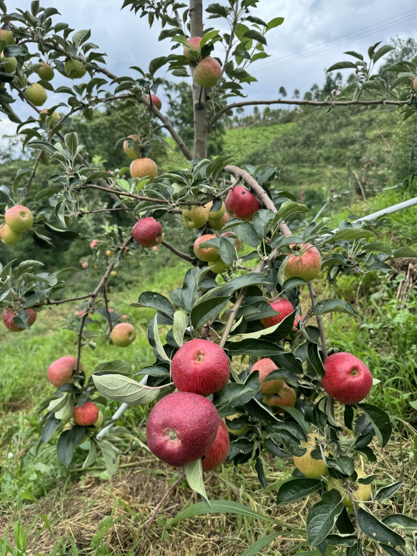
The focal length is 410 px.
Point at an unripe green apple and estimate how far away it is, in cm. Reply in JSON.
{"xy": [310, 461], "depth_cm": 66.6}
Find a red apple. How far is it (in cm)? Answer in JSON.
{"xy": [182, 428], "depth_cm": 42.7}
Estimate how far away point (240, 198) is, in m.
0.81
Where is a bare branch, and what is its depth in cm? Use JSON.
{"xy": [308, 103], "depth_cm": 103.5}
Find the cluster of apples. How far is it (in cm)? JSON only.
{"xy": [192, 408], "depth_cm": 43.5}
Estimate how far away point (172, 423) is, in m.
0.43
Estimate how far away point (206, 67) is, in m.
0.91
